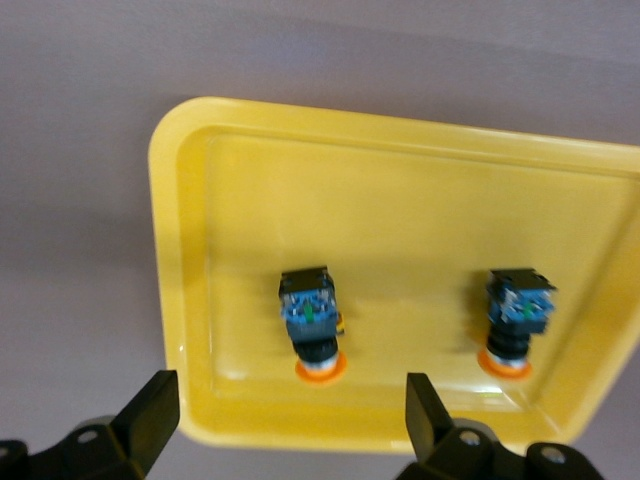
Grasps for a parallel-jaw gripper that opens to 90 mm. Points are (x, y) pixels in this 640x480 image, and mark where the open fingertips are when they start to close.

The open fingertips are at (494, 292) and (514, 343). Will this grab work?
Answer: No

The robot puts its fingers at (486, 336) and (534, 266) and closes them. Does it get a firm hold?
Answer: No

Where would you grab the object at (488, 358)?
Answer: [[463, 286], [538, 340]]

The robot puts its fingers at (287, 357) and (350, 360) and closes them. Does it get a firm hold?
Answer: Yes

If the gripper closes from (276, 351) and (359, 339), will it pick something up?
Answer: Yes

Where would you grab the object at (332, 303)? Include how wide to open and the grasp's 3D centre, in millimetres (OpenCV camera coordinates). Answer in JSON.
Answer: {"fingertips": [[269, 340], [368, 337]], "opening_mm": 74, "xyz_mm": [-2, 73, 289]}

